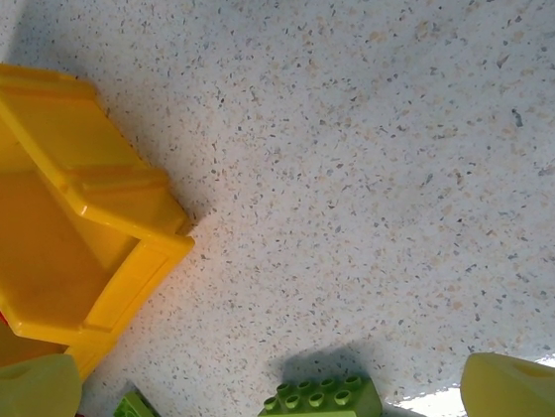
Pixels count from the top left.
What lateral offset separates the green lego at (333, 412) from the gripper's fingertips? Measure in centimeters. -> 3.5 cm to the right
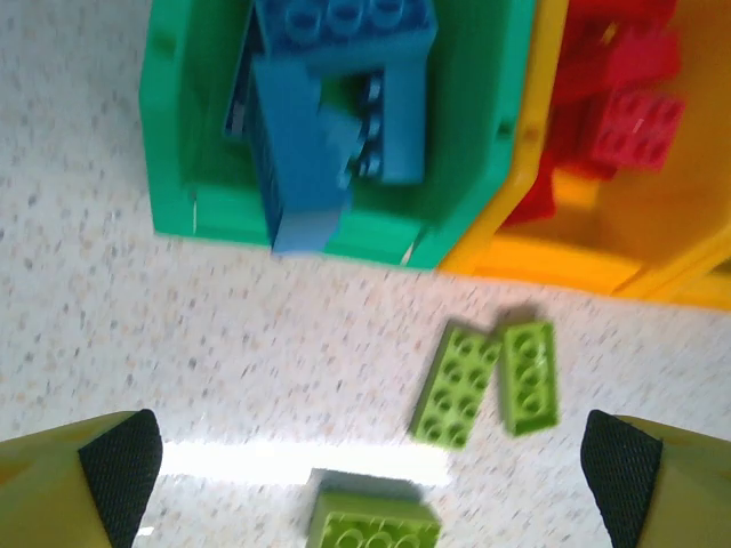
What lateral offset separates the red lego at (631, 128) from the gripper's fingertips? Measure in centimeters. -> 11.5 cm to the right
